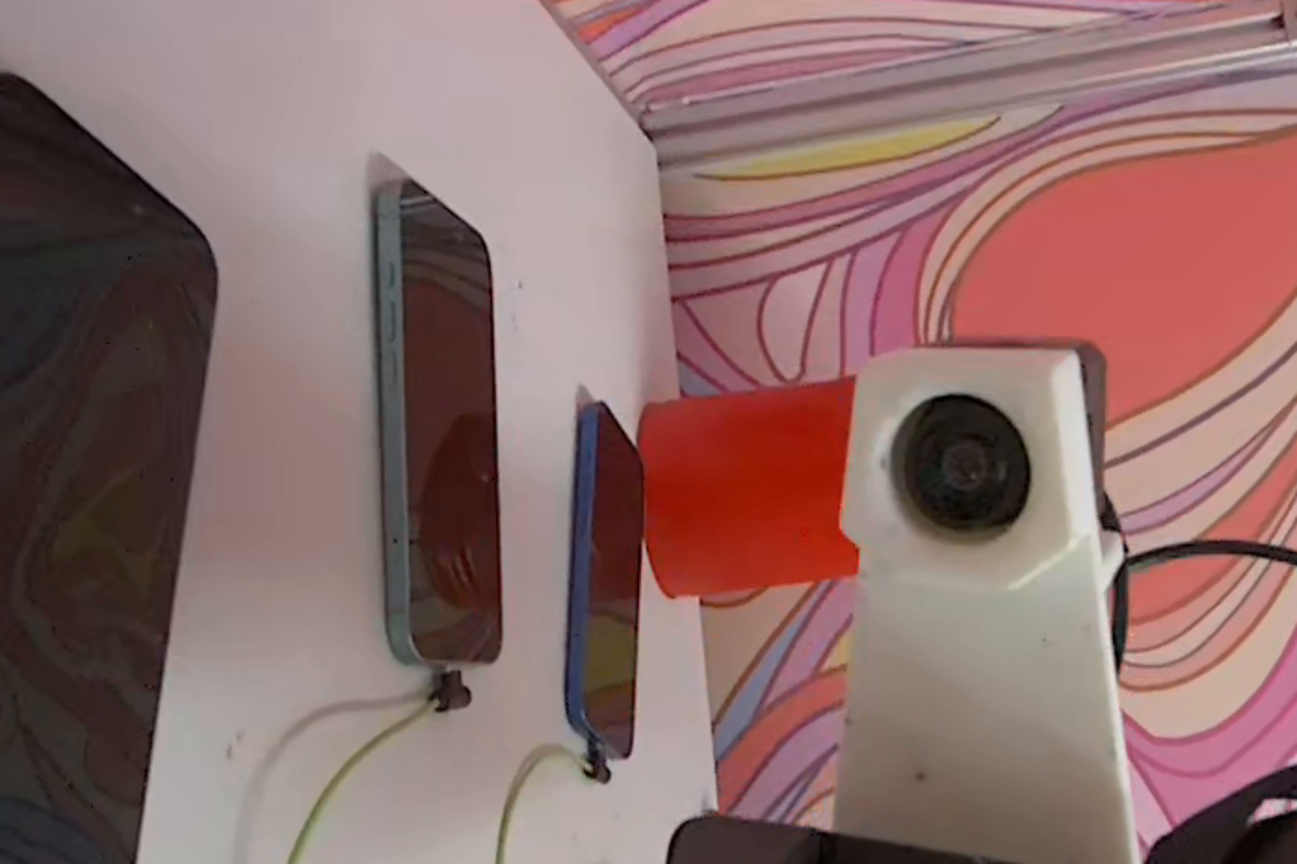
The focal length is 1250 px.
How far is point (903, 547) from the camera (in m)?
0.189
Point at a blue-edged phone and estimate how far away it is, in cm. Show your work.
Position in the image: (606, 458)
Opposite edges: (597, 748), (615, 416)
Apparent size = √((615 − 597)² + (748 − 416)²) = 332 px
Real size ≈ 15.1 cm
Depth = focal length × real size / apparent size = 1250 × 15.1 / 332 = 56.9 cm
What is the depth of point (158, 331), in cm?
27.6
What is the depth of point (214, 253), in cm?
31.4
